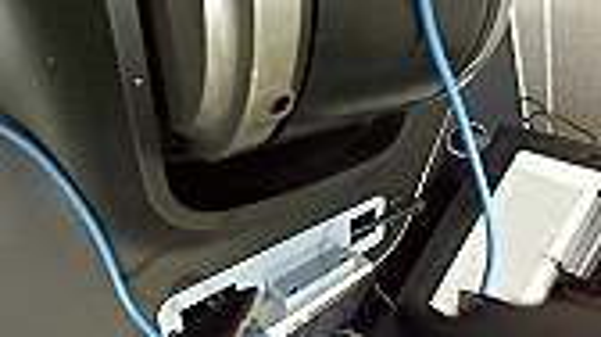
<question>Could you work out the distance between the spot at pixel (134, 227) and the spot at pixel (380, 184)?
(A) 215 mm
(B) 113 mm</question>
<answer>A</answer>
<question>The spot at pixel (355, 213) vs the spot at pixel (391, 16), which is nearer the lens?
(A) the spot at pixel (355, 213)
(B) the spot at pixel (391, 16)</question>
<answer>B</answer>
<question>Estimate depth: the spot at pixel (380, 184).
(A) 556 mm
(B) 1858 mm
(C) 1016 mm
(D) 304 mm</question>
<answer>D</answer>
<question>What's the distance from my viewpoint to the spot at pixel (427, 51)?
(A) 142 mm
(B) 262 mm</question>
<answer>A</answer>
